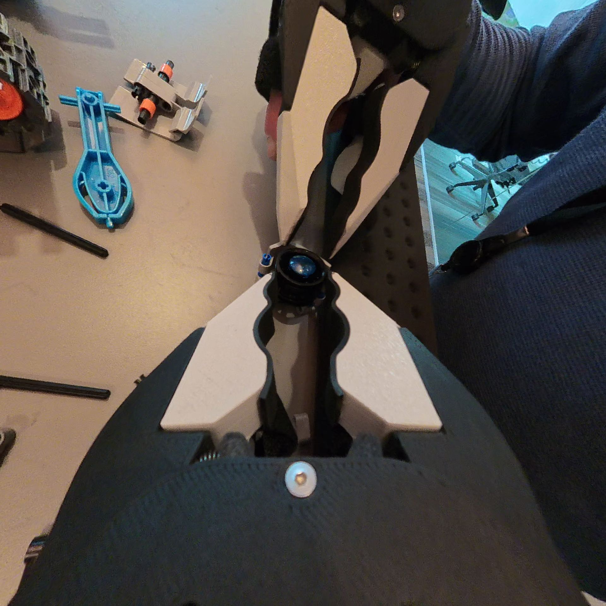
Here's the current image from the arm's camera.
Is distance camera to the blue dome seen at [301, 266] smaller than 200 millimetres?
Yes.
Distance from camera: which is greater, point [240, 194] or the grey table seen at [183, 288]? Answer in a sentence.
In terms of distance to the camera, between point [240, 194] and the grey table seen at [183, 288] the larger belongs to point [240, 194].
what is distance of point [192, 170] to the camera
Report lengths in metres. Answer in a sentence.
Point [192, 170] appears at a camera distance of 0.176 metres.
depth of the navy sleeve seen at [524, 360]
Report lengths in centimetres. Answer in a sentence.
Looking through the camera, the navy sleeve seen at [524, 360] is about 16.4 centimetres away.
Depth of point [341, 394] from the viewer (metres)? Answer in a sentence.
In camera coordinates, point [341, 394] has a depth of 0.070 metres.
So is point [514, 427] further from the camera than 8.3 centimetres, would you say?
Yes.
